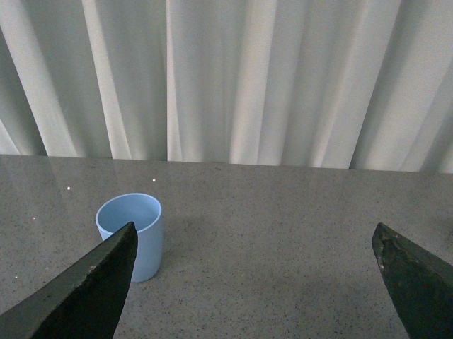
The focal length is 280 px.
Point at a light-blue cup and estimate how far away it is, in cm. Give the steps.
Pixel: (140, 208)
Edge pixels: (118, 195), (156, 271)
Size in pixels = √((156 - 118)² + (271 - 195)²) = 85 px
True size ≈ 11.6 cm
Depth = focal length · true size / size in pixels = 280 · 11.6 / 85 = 38.2 cm
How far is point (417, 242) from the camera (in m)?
0.46
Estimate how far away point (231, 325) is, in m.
0.34
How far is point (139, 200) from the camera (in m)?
0.39
